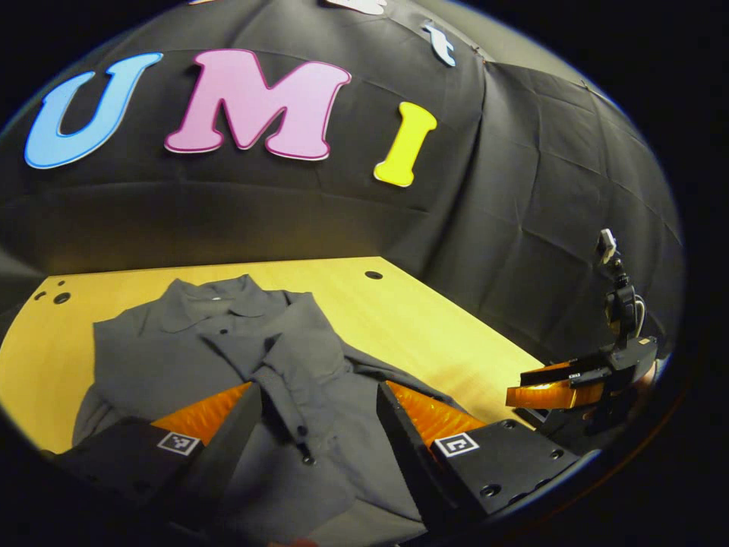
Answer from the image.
So how far away from us is the spot at pixel <324, 384> in this picture? 0.284 m.
camera to the spot at pixel <216, 364> distance pls 0.265 m.
Say how far the spot at pixel <324, 384> is from the spot at pixel <216, 364>. 0.153 m.
